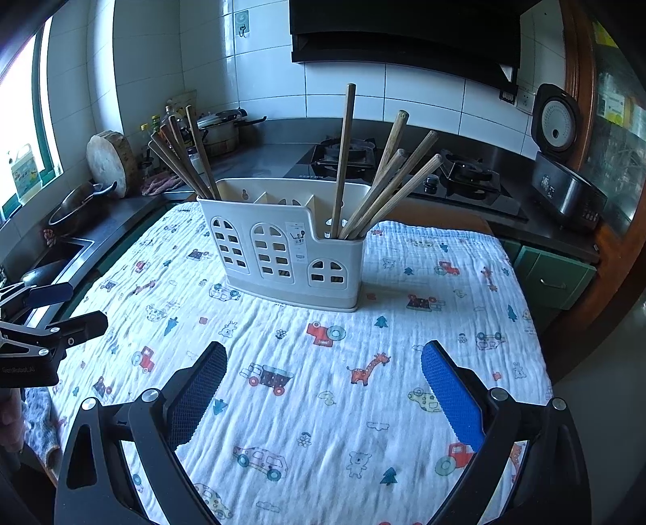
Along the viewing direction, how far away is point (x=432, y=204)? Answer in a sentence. It's about 574 millimeters away.
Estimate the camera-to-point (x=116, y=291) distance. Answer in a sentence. It's 335 millimeters away.
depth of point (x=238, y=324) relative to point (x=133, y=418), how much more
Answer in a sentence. Point (x=238, y=324) is 244 millimeters farther back.
